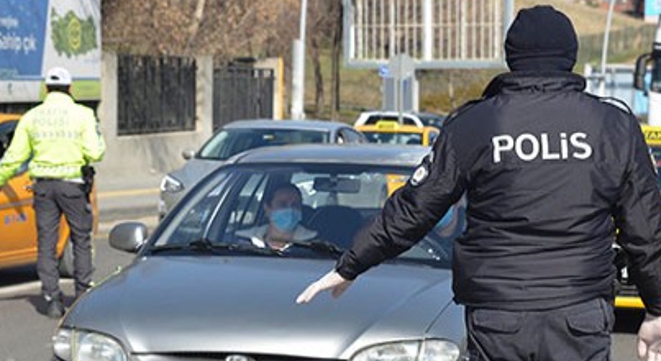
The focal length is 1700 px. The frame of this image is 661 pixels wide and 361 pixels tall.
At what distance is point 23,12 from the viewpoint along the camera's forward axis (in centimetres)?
3058

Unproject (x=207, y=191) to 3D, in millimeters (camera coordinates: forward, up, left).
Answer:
(7939, -50, 573)

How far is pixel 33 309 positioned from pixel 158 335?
707cm

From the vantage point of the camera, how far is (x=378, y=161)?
801 centimetres

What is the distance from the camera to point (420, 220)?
505 centimetres

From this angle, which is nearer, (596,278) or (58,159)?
(596,278)

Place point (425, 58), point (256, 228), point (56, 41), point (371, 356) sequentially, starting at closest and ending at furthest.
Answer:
1. point (371, 356)
2. point (256, 228)
3. point (56, 41)
4. point (425, 58)

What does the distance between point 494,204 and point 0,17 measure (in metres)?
25.7

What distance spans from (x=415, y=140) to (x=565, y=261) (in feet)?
72.5

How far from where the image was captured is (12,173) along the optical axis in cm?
1267

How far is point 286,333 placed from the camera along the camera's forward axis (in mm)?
6157

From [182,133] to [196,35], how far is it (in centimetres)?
564

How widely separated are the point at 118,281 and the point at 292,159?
1.46 metres

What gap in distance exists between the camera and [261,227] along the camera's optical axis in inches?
305

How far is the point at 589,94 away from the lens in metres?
4.90

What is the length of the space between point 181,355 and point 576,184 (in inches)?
76.9

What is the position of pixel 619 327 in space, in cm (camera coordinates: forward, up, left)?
(1283, -111, -218)

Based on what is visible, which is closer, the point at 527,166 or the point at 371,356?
the point at 527,166

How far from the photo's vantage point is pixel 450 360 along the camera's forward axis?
6.23 meters

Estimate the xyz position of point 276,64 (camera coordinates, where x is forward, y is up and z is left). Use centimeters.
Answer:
(4467, 303, 142)

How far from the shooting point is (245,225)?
7783 millimetres

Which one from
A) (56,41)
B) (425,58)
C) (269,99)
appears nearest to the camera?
(56,41)

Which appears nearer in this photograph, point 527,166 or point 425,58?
point 527,166
